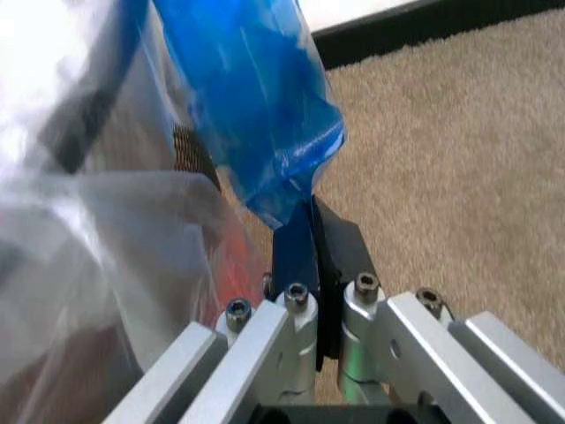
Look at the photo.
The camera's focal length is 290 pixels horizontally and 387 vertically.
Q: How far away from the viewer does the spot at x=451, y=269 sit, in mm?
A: 281
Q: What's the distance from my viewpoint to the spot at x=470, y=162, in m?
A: 0.320
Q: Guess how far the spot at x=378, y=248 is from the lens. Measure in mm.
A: 308
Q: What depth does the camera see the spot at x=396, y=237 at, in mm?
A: 308
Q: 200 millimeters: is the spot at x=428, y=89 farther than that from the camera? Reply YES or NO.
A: YES
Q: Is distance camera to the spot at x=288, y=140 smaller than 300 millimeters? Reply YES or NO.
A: YES
